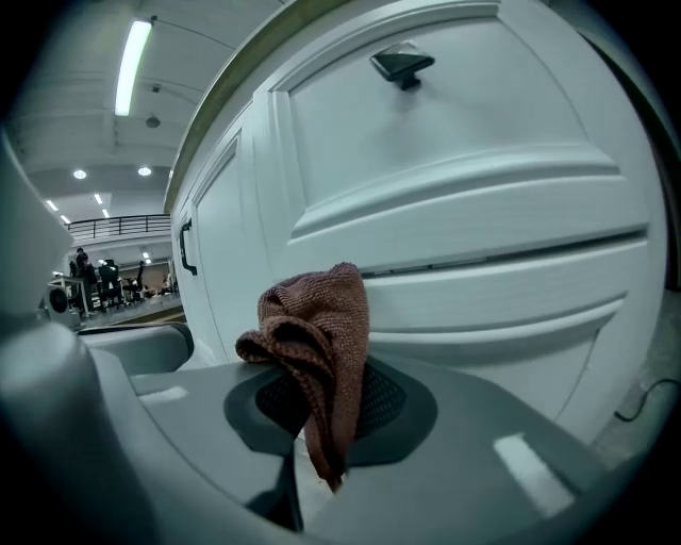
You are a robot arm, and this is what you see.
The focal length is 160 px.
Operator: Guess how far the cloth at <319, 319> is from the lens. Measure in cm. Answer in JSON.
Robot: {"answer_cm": 8.0}
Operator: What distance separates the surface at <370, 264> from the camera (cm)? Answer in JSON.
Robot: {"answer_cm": 8.9}
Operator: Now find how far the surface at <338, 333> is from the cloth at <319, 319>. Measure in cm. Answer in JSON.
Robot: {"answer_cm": 1.2}
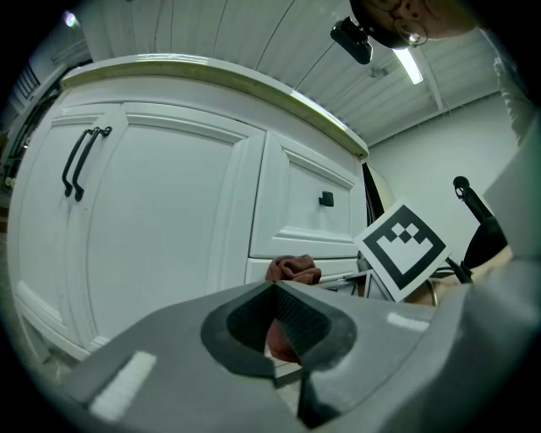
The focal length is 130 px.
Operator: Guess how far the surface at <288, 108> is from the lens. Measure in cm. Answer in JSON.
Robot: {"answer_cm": 24.7}
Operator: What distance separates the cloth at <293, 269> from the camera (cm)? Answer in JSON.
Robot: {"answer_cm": 15.7}
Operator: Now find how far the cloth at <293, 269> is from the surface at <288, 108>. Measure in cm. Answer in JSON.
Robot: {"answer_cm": 33.8}
